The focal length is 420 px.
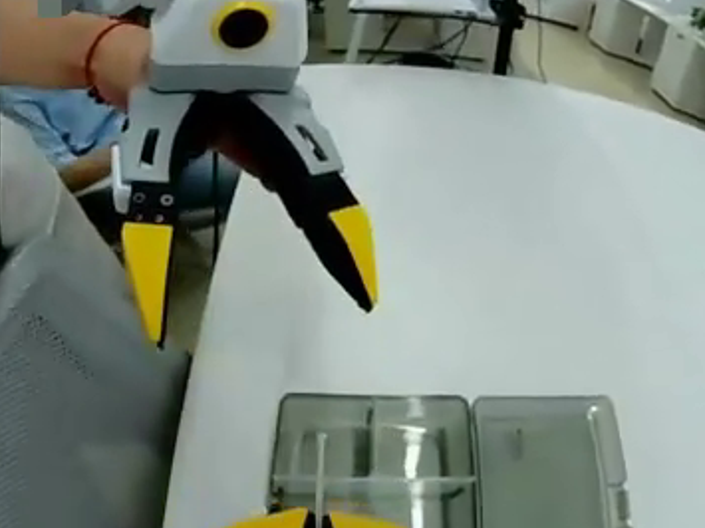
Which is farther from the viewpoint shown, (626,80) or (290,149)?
(626,80)

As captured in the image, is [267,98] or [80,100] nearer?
[267,98]

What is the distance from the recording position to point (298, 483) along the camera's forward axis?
0.210 meters

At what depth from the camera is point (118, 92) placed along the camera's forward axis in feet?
0.681

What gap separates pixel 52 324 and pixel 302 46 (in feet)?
0.705

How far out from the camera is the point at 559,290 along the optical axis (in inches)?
14.07

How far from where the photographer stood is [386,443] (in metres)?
0.262

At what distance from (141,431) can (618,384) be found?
0.380 m

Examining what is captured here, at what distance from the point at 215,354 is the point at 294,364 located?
0.208ft

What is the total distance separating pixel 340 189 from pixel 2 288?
0.647ft

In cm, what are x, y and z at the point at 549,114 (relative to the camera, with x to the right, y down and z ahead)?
(31.8, -25.1, 60.2)

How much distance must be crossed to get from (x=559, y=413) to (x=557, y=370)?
0.060m

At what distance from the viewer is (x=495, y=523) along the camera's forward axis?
0.666ft

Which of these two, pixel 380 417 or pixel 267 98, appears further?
pixel 380 417

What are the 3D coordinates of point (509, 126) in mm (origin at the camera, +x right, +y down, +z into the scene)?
(226, -203, 556)

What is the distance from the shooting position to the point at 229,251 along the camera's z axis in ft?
1.250

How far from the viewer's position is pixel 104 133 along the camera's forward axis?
81.5cm

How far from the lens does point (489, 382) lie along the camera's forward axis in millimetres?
296

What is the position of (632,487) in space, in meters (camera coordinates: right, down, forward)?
(0.219, 0.157, 0.234)

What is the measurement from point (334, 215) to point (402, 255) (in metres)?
0.192

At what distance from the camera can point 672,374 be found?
0.298 m

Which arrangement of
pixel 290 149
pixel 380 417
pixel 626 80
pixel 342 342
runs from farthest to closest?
pixel 626 80
pixel 342 342
pixel 380 417
pixel 290 149

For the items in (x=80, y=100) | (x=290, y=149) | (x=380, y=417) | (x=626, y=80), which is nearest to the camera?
(x=290, y=149)
